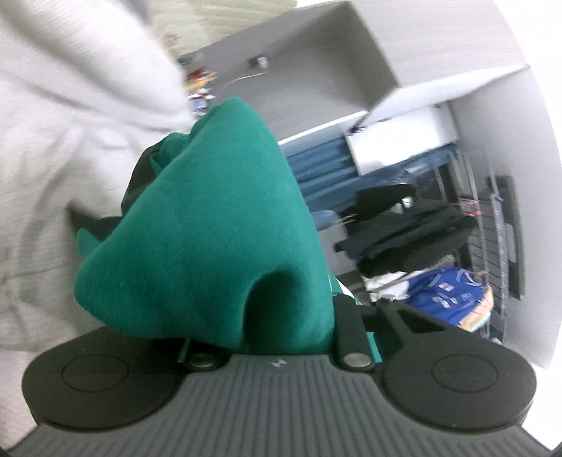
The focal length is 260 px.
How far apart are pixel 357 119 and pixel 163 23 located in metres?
1.075

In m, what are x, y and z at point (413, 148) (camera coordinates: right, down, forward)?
(1.093, -0.577, 1.904)

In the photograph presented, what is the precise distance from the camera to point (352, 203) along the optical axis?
1.935m

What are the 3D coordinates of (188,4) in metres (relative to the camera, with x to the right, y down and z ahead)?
(-0.260, -0.606, 0.516)

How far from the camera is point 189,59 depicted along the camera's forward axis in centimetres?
86.4

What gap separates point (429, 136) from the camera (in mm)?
1874

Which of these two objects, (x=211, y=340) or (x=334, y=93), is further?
(x=334, y=93)

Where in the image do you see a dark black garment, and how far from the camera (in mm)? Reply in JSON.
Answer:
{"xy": [403, 225], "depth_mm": 1287}

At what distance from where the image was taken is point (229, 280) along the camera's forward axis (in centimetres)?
5.9

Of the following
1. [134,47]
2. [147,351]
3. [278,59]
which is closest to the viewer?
[147,351]

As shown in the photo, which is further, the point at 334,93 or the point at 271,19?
the point at 334,93

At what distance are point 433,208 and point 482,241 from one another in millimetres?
843

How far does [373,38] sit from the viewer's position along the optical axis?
81.5 cm

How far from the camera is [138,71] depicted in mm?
292

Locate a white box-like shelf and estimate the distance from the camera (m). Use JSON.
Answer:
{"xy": [397, 140], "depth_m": 1.898}

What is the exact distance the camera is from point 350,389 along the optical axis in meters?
0.049

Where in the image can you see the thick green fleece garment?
[210, 229]

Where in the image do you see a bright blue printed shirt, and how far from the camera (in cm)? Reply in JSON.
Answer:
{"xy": [442, 295], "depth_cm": 135.5}

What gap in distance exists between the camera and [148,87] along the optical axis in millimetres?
331

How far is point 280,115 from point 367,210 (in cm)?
90.0

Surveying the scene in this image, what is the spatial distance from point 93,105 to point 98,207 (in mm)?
146

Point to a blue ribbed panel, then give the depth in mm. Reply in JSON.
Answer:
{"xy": [323, 168], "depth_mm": 2024}
